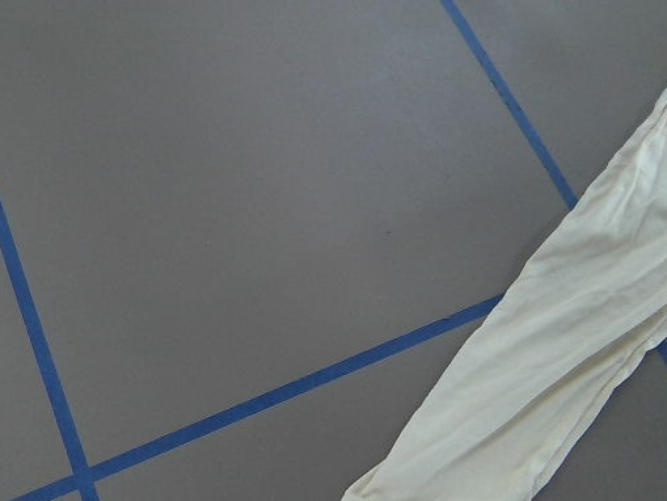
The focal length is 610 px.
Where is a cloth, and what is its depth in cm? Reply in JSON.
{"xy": [608, 285], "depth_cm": 43.4}
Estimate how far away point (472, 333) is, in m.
0.431
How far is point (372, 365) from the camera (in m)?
0.421
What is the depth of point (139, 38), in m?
0.492
